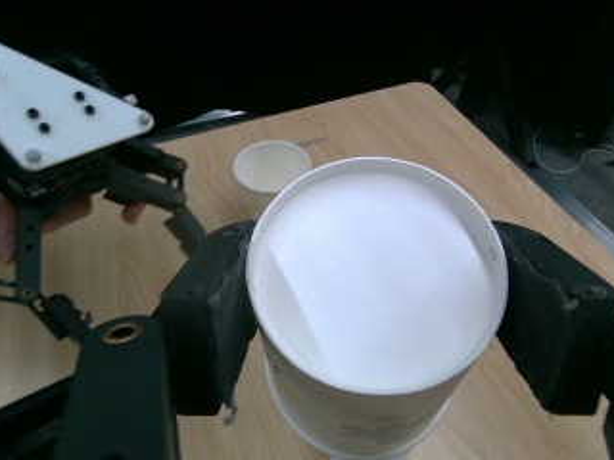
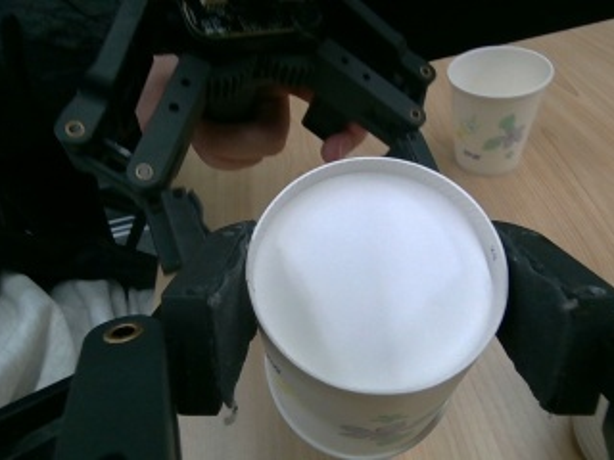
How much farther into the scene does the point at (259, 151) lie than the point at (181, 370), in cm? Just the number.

14.0

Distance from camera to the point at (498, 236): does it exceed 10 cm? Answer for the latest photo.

No.

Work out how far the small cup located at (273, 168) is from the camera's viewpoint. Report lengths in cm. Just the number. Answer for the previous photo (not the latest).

43.6

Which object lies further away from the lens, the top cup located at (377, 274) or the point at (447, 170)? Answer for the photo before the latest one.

point at (447, 170)

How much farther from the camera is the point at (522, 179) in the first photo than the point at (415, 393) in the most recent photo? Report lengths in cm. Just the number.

42.6

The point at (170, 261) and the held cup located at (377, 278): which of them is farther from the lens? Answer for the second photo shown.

point at (170, 261)

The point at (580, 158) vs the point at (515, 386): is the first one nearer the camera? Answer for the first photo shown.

No.

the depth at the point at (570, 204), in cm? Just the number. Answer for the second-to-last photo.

135.1

